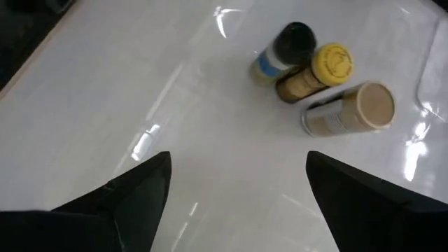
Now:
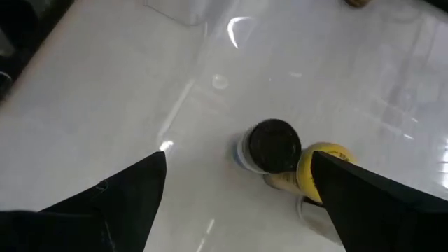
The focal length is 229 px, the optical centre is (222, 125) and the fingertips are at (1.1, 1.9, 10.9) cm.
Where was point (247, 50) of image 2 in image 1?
out of view
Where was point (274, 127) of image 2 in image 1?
[297, 26]
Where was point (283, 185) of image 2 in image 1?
[299, 90]
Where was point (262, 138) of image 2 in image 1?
[288, 35]
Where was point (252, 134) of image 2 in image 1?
[280, 34]
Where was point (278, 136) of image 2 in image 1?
[300, 33]
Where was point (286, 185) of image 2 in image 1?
[300, 88]
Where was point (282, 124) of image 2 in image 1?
[303, 26]
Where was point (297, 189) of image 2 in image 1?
[312, 83]
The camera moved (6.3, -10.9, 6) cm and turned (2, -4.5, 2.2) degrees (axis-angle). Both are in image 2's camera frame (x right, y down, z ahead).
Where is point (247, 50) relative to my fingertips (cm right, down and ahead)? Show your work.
Same point in image 1: out of view, so can't triangulate
Estimated depth: about 31.5 cm
Right of the camera = (x - centre x) * depth / focal length = (247 - 222) * 31.5 / 229 = 3.4 cm
Down from the camera = (y - centre y) * depth / focal length = (50 - 125) * 31.5 / 229 = -10.3 cm
From the fingertips = (right, down, depth) - fingertips = (3.4, -10.3, 31.5) - (1.1, 1.9, 10.9) = (2.3, -12.2, 20.6) cm
Would the fingertips close on that exact spot? no
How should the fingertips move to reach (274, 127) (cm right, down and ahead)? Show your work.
Same point in image 1: (297, 26)
Lens distortion: small
With the camera's turn undone = (297, 26) rotated by (-2, 4.5, -2.2) degrees = (312, 30)
Disparity in y = 30 - 127 = -97 px
Pixels from centre = 30 - 125 = -95 px
Depth = (focal length * move down - pixels from centre * move ahead) / disparity = (229 * (-10.9) - (-95) * 6) / (-97) = (-2496.1 - (-570)) / (-97) = -1926.1 / (-97) = 19.9 cm
Right of the camera = (x - centre x) * depth / focal length = (274 - 222) * 19.9 / 229 = 4.5 cm
Down from the camera = (y - centre y) * depth / focal length = (127 - 125) * 19.9 / 229 = 0.2 cm
From the fingertips = (right, down, depth) - fingertips = (4.5, 0.2, 19.9) - (1.1, 1.9, 10.9) = (3.4, -1.7, 9.0) cm
Would the fingertips close on that exact spot? no
